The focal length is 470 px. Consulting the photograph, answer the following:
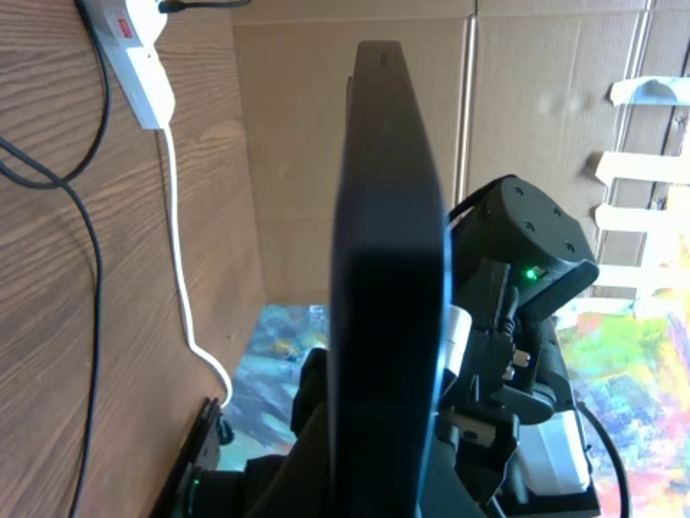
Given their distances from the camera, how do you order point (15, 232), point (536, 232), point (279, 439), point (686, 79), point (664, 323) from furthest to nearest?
point (279, 439)
point (664, 323)
point (686, 79)
point (15, 232)
point (536, 232)

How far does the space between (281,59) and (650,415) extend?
117.3cm

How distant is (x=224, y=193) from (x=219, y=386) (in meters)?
0.319

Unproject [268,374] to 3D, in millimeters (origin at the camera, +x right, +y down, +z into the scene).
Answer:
(-190, 286, 1157)

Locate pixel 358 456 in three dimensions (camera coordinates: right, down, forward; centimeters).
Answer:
(0.2, 2.4, 5.6)

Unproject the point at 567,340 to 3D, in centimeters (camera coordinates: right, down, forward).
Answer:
(50.7, 18.5, 105.9)

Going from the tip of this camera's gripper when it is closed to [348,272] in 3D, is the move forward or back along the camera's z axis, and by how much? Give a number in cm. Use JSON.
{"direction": "back", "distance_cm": 4.7}

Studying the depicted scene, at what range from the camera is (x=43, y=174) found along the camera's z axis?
1.206ft

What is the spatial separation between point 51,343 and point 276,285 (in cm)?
68.6

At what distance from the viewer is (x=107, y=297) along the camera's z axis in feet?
1.484

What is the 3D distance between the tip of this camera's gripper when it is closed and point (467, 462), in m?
0.148

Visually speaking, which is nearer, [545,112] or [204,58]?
[204,58]

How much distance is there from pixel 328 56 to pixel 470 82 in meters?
0.263

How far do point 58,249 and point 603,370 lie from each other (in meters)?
1.130

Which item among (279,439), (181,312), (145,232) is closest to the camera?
(145,232)

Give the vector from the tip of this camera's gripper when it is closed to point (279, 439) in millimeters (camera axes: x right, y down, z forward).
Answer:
(-173, 445, 1144)

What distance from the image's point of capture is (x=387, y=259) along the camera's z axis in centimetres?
4.7

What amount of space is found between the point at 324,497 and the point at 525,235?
18.7cm

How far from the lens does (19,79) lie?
0.345 meters

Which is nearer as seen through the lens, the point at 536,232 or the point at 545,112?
the point at 536,232

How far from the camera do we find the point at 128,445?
484mm

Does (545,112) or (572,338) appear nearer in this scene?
(545,112)

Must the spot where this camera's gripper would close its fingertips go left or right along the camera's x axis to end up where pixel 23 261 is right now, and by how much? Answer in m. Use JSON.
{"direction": "left", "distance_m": 0.238}

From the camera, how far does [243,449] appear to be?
1.251m

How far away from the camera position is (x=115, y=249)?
1.534 feet

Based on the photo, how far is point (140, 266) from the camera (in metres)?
0.515

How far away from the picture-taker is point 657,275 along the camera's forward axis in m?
0.983
